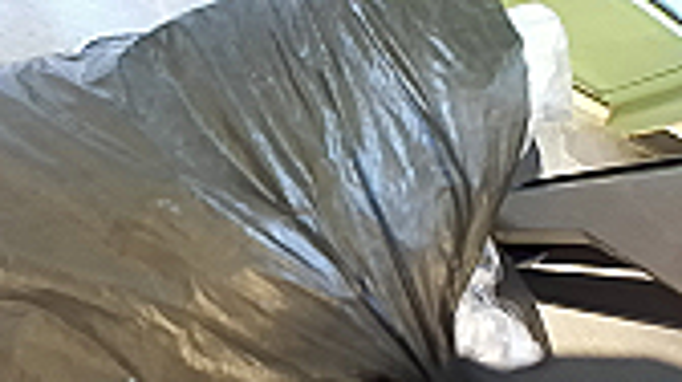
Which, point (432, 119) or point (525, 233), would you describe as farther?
point (525, 233)

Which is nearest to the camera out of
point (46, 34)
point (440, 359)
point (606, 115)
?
point (440, 359)

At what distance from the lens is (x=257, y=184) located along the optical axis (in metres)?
0.126

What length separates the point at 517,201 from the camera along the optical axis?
210mm

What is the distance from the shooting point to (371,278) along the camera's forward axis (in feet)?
0.376

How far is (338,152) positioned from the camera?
0.126 meters

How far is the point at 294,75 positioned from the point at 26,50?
72.6 centimetres

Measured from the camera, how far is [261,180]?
0.126 metres

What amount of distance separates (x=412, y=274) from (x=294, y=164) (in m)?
0.053

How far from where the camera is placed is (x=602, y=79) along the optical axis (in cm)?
106.4

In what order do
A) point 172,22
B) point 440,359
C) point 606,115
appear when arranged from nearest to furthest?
point 440,359 → point 172,22 → point 606,115

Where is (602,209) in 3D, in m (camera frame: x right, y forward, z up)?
(0.137, 0.193, -0.009)

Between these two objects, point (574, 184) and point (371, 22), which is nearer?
point (371, 22)

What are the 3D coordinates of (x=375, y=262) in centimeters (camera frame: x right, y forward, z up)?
(1.1, 11.6, -2.2)

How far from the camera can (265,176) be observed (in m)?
0.126

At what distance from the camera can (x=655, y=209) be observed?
176 millimetres

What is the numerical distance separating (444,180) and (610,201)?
125 millimetres

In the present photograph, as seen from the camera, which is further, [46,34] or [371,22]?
[46,34]

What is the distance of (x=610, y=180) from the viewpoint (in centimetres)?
19.2

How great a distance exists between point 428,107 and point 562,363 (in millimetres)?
89

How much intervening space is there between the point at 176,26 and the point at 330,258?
115mm

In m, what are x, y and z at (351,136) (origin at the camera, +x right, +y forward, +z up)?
(0.004, 0.128, 0.019)
